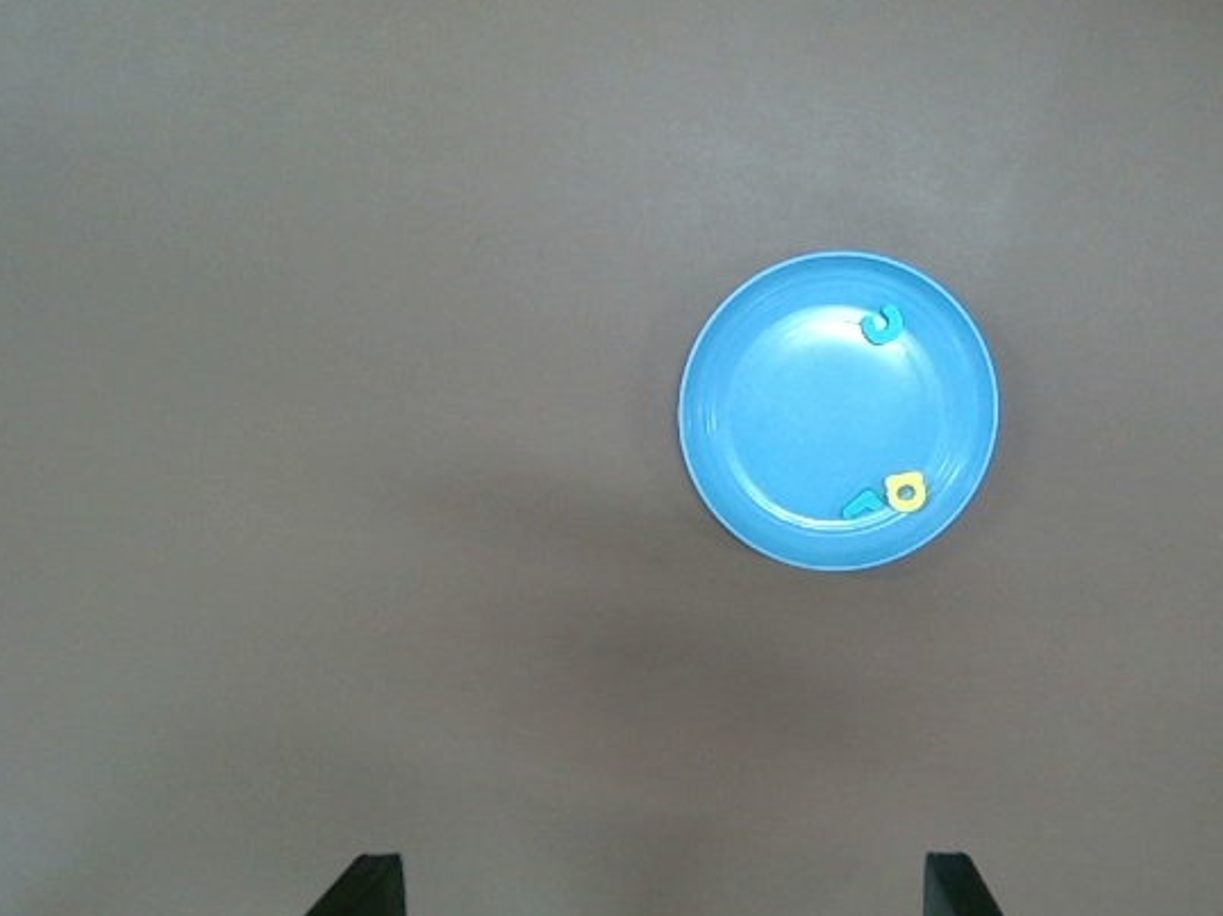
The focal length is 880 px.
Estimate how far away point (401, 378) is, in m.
0.58
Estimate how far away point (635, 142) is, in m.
0.54
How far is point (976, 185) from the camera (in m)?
0.53
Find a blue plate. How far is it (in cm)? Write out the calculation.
Pixel: (787, 417)
Endpoints: (678, 412), (999, 412)
Apparent span = 999 - 678 = 321 px
True span ~ 19.8 cm
Distance = focal length * true span / apparent span = 880 * 19.8 / 321 = 54.3 cm
